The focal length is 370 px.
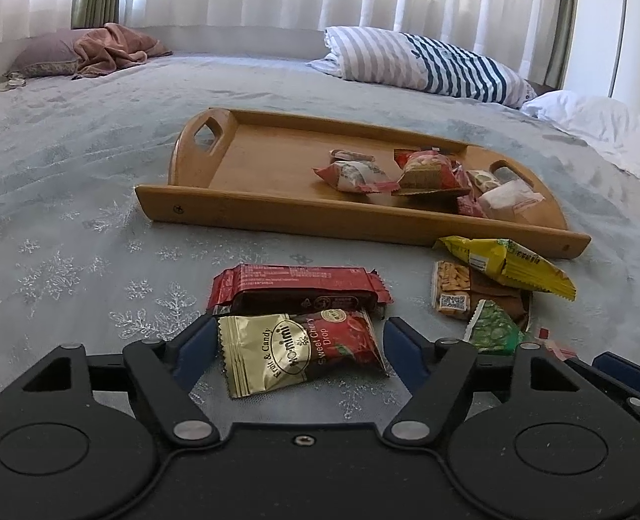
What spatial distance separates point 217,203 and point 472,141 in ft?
1.396

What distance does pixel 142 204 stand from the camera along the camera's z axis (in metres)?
0.232

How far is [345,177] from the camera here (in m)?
0.287

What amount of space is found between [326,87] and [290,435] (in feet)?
3.074

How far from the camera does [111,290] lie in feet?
0.577

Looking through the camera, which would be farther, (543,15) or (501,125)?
(543,15)

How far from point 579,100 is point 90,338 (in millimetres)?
1565

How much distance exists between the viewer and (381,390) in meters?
0.152

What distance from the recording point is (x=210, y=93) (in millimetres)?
644

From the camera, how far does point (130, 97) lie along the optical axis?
567 mm

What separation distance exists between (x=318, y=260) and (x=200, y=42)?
166.3 cm

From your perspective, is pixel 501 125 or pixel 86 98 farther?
pixel 501 125

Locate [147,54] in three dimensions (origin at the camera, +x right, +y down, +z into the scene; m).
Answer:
(-0.694, -0.822, 1.216)

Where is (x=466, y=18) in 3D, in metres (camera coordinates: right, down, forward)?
(0.743, -1.168, 1.439)

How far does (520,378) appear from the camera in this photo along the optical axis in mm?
77

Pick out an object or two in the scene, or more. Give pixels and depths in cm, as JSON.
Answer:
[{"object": "pink blanket", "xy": [113, 47], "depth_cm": 94.0}, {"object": "wooden tray", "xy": [356, 228], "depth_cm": 25.1}, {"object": "dark red bar", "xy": [296, 290], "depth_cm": 17.6}, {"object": "striped pillow", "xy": [431, 59], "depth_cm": 119.2}, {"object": "brown cracker packet", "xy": [453, 290], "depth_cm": 20.7}]

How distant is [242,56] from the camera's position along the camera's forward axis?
4.625ft

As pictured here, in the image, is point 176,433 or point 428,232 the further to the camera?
point 428,232
